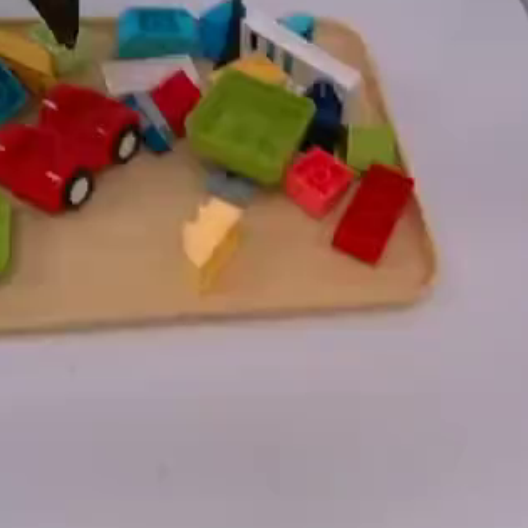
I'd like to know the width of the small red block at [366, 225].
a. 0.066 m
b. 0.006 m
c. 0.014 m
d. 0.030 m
d

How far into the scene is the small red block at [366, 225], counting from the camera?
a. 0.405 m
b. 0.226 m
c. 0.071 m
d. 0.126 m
a

